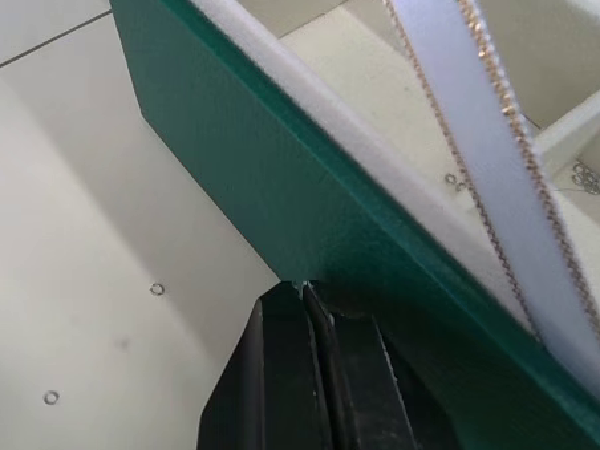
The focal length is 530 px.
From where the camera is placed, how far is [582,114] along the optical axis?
124 millimetres

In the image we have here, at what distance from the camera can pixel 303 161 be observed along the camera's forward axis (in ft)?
0.265

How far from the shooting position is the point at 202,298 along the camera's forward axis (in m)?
0.125

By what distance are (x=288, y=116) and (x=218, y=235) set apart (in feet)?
0.194

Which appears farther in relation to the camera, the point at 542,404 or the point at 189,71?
the point at 189,71

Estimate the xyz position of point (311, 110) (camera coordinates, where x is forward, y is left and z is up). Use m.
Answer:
(0.079, -0.002, 0.017)

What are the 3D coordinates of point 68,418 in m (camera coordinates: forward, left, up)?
(0.109, 0.051, -0.043)

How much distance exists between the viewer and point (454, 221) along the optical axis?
0.226ft

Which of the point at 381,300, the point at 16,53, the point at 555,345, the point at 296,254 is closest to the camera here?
the point at 555,345

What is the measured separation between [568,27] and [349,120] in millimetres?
91

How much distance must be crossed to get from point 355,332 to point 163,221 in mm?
74

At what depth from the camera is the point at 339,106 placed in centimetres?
7.7

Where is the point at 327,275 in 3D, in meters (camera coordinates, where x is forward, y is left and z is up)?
(0.096, -0.005, -0.009)

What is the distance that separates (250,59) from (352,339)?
0.152 ft

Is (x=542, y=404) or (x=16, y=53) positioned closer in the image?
(x=542, y=404)

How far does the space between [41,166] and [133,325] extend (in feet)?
0.176

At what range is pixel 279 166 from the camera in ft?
0.291

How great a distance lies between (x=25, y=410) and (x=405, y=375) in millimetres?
86

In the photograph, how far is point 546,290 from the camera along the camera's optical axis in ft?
0.192

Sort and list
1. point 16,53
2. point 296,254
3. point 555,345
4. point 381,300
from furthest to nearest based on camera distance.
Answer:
point 16,53, point 296,254, point 381,300, point 555,345

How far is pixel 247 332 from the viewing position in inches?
3.01

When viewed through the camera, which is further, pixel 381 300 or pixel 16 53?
pixel 16 53

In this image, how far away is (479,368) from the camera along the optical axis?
0.071 metres
